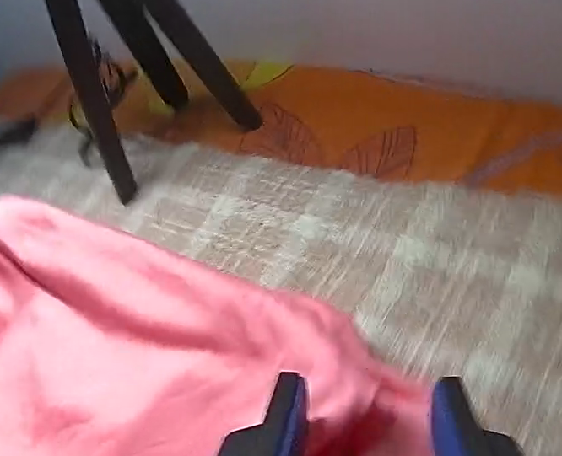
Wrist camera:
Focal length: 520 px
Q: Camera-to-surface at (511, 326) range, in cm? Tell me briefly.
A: About 16.1 cm from the camera.
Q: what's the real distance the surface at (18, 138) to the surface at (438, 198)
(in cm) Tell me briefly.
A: ~35.3 cm
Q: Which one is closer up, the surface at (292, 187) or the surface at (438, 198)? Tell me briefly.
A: the surface at (438, 198)
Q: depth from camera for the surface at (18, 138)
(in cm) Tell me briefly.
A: Roughly 40.0 cm.
